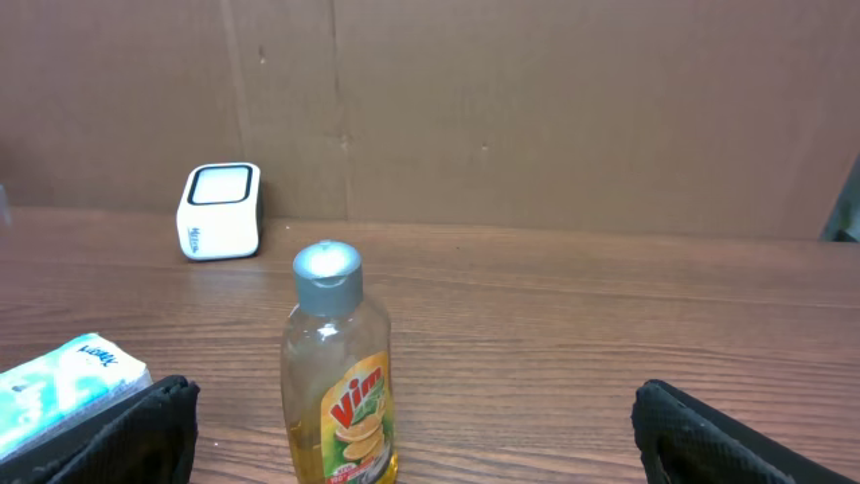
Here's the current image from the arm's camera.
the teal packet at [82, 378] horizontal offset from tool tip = 15.9 centimetres left
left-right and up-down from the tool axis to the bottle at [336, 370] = 4.3 centimetres left / 7.1 centimetres down
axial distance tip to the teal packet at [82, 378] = 8.2 centimetres
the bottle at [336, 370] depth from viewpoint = 20.6 centimetres
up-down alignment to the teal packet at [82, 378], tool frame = 7.0 centimetres down
